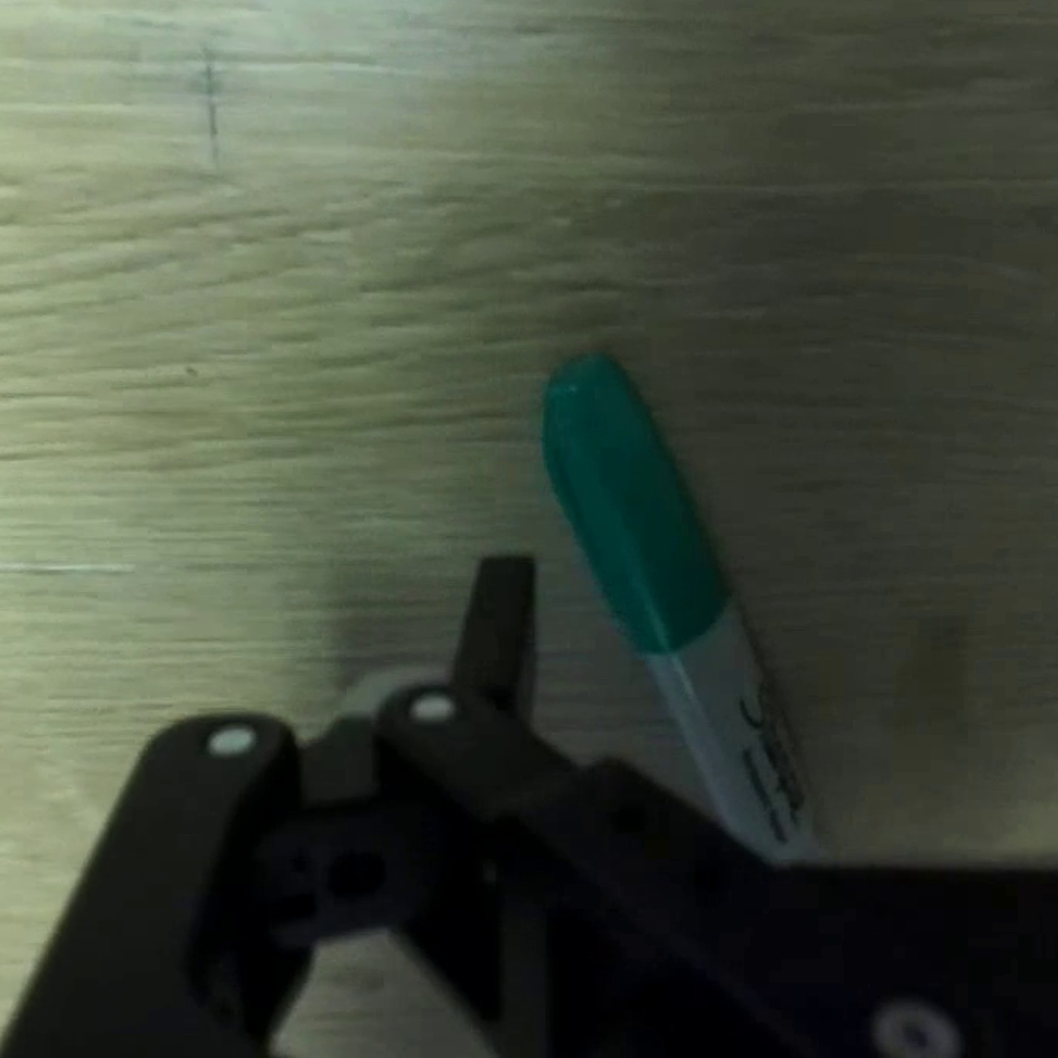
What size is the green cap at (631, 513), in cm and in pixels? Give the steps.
Actual size ≈ 5.3 cm
Opposite edges: (561, 369), (692, 638)
Apparent size = √((692 - 561)² + (638 - 369)²) = 299 px
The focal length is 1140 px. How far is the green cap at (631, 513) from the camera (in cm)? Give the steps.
Depth = focal length × actual size / apparent size = 1140 × 5.3 / 299 = 20.2 cm
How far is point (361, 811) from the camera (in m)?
0.11
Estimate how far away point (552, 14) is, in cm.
17.8
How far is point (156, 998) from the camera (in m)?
0.08
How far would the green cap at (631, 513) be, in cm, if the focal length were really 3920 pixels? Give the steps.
Depth = focal length × actual size / apparent size = 3920 × 5.3 / 299 = 69.5 cm
